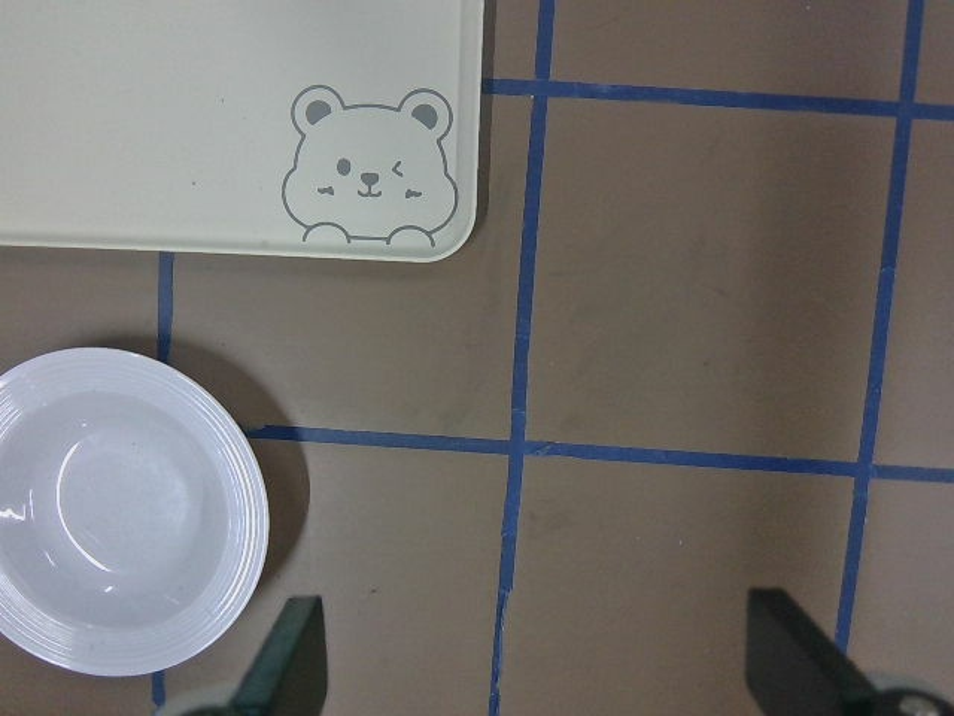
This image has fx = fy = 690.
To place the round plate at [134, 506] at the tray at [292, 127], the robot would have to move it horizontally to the right in the image.
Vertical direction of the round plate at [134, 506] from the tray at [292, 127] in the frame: down
